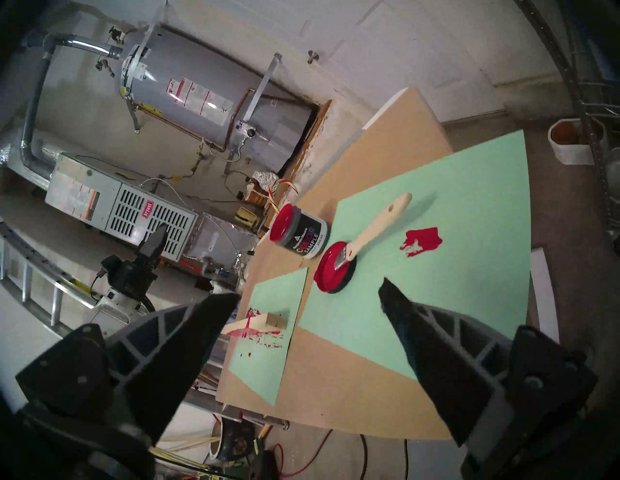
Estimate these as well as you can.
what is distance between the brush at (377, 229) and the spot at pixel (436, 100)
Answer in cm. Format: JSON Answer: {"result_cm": 135.9}
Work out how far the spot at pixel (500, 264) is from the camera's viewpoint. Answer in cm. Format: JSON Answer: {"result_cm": 14.9}
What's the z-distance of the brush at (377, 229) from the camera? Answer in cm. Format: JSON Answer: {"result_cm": 23.9}
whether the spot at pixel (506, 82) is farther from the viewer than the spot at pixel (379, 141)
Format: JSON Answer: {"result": true}
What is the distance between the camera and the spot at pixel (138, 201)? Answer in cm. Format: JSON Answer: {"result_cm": 138.7}
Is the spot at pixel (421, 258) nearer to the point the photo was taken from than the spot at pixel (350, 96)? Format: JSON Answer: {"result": true}
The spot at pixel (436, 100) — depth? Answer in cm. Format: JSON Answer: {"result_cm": 118.3}
